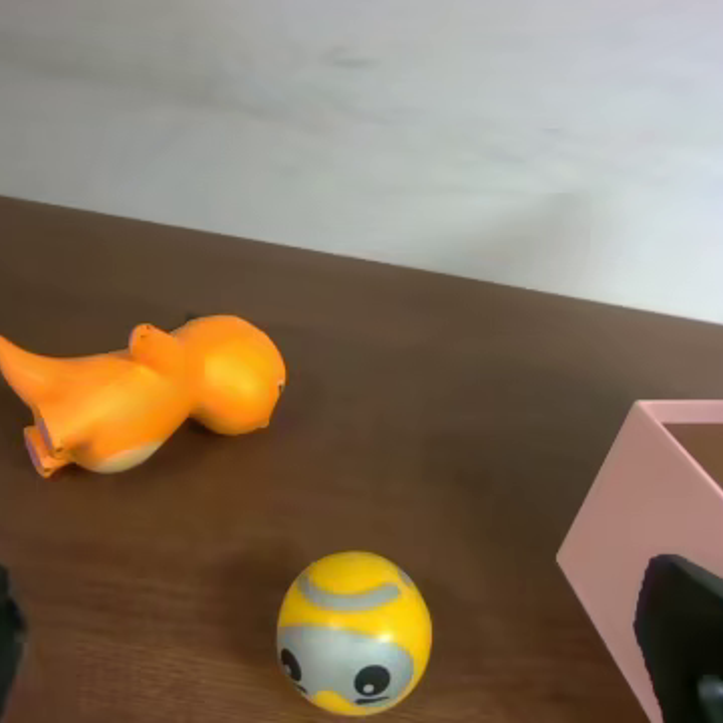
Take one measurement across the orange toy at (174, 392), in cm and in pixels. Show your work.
Actual size ≈ 13.0 cm
Endpoints: (28, 406), (284, 382)
Apparent size = √((284 − 28)² + (406 − 382)²) = 257 px
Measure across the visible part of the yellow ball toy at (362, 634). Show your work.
Actual size ≈ 5.7 cm
Endpoints: (278, 634), (430, 634)
Apparent size = 430 − 278 = 152 px
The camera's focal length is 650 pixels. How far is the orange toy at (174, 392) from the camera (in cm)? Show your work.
Distance from the camera = focal length × actual size / apparent size = 650 × 13.0 / 257 = 32.9 cm
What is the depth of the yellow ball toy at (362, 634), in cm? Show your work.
Distance from the camera = focal length × actual size / apparent size = 650 × 5.7 / 152 = 24.4 cm
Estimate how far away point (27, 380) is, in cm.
30.3
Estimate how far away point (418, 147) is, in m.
0.57
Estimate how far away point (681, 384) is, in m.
0.52
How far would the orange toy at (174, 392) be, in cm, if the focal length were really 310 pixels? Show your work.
Distance from the camera = focal length × actual size / apparent size = 310 × 13.0 / 257 = 15.7 cm
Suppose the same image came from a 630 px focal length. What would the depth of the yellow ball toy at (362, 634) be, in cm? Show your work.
Distance from the camera = focal length × actual size / apparent size = 630 × 5.7 / 152 = 23.6 cm
